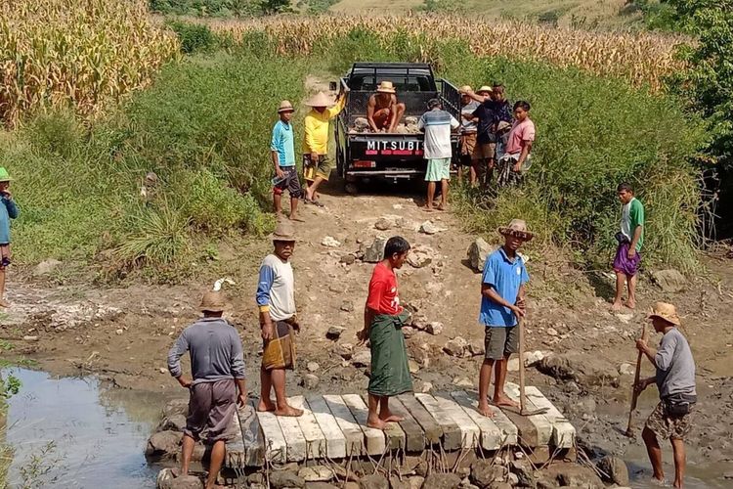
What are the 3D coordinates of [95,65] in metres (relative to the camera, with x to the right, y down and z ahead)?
(-5.04, -3.33, 16.53)

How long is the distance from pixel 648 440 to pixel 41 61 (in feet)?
42.6

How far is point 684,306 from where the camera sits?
11.4 meters

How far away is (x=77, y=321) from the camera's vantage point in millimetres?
10227

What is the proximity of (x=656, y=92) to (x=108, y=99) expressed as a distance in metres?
10.3

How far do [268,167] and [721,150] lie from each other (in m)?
6.93

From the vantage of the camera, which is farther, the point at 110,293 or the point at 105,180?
the point at 105,180

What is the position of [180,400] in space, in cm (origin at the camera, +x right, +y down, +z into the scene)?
(-178, 149, 849)

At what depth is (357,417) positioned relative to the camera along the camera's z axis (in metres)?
7.55

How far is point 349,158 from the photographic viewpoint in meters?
12.8

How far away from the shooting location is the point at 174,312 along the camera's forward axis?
10422mm

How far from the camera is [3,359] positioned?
9.24m

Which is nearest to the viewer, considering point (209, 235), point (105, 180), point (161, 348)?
point (161, 348)

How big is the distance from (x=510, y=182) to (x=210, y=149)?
4200mm

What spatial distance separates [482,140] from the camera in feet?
41.4

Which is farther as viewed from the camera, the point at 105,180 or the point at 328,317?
the point at 105,180

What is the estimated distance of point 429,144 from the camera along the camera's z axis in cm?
1239

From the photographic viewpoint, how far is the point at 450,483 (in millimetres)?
6871

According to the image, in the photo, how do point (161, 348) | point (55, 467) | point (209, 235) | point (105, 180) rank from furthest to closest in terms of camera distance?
1. point (105, 180)
2. point (209, 235)
3. point (161, 348)
4. point (55, 467)

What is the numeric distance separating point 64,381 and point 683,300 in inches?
300

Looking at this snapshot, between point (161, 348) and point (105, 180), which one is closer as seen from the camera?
point (161, 348)

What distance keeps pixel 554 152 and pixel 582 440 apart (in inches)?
201

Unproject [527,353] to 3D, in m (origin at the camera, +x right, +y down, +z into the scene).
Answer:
(1.78, 1.21, 9.85)
